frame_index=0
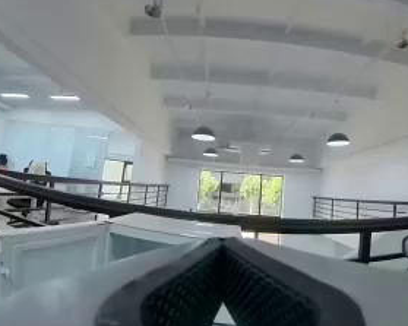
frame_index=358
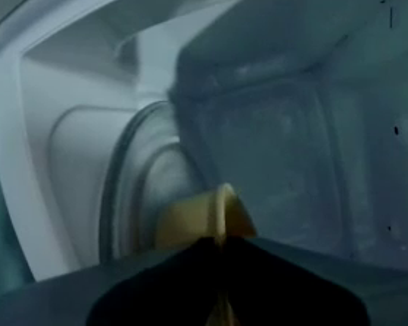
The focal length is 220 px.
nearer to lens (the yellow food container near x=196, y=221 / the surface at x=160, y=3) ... The surface at x=160, y=3
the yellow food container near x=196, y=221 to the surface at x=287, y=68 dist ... 0.2 meters
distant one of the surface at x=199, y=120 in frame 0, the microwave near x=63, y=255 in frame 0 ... The surface at x=199, y=120 in frame 0
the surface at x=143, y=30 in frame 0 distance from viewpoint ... 3.5 meters
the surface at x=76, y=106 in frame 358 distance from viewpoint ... 0.1 meters
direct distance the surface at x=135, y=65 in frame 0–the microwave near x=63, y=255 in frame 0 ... 4.4 meters
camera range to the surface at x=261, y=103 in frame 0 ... 5.9 meters
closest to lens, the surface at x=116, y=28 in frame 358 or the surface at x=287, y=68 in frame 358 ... The surface at x=116, y=28 in frame 358
